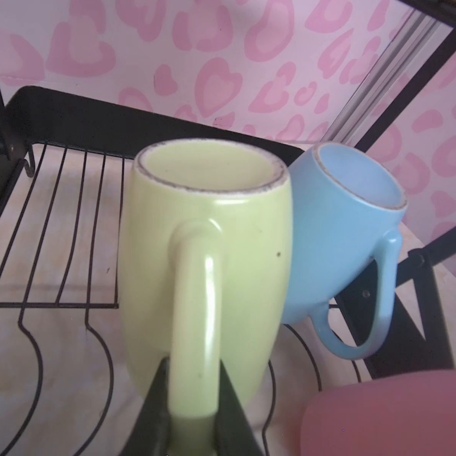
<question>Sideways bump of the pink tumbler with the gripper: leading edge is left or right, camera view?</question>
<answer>Right</answer>
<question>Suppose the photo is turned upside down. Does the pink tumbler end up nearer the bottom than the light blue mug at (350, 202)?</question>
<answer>No</answer>
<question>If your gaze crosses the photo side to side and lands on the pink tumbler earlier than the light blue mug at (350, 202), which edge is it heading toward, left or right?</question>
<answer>Left</answer>
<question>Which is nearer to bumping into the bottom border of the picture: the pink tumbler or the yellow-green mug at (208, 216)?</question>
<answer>The pink tumbler</answer>
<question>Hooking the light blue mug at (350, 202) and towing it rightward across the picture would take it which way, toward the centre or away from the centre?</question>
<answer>Away from the centre</answer>
